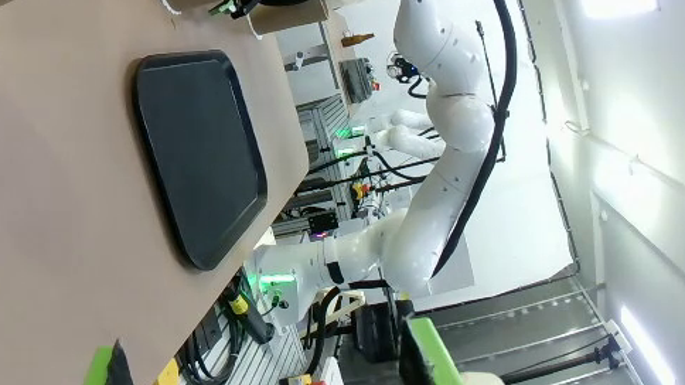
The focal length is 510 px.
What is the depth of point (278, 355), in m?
1.114
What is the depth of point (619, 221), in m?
3.325
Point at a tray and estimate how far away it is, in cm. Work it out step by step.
Location: (198, 156)
Edge pixels: (172, 54), (231, 248)
Apparent span = √((231 − 172)² + (248 − 54)²) = 203 px
True span ≈ 28.1 cm
Depth = focal length × true span / apparent span = 510 × 28.1 / 203 = 70.6 cm
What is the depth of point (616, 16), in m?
2.755
